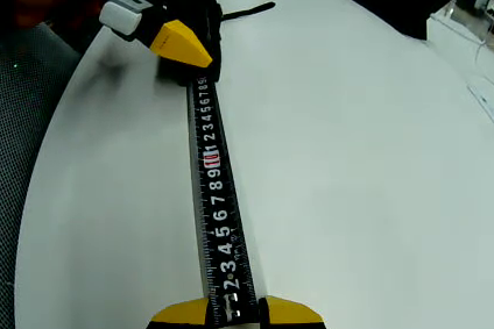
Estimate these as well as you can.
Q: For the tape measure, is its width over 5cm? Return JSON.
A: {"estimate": false}
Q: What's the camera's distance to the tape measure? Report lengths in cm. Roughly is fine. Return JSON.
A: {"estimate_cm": 12}
